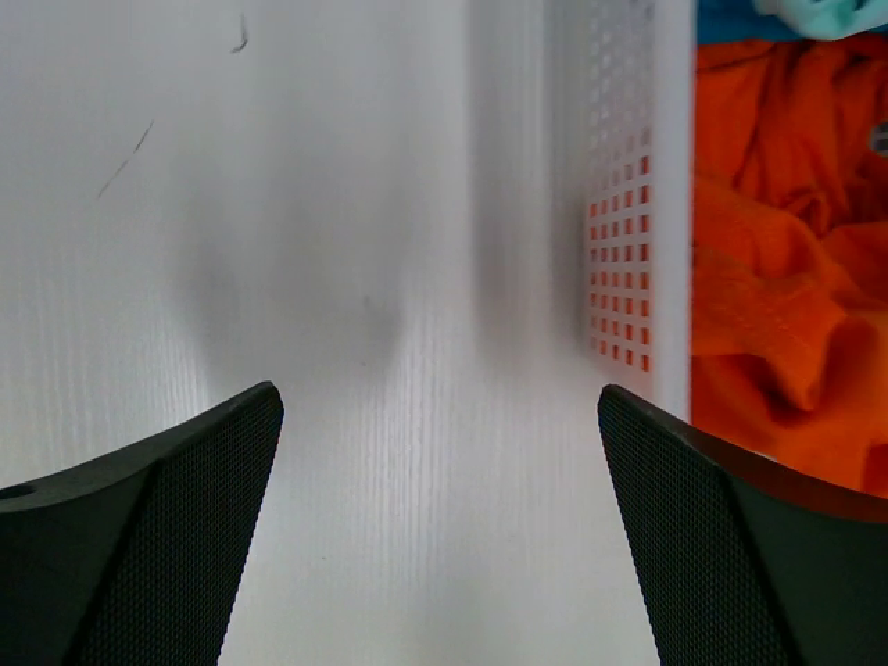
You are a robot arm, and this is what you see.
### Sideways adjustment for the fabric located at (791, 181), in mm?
The side offset from the fingertips to the fabric located at (791, 181) works out to 184 mm right.

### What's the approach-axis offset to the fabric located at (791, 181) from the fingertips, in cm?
The remaining forward travel before the fingers are even with the fabric located at (791, 181) is 16.2 cm.

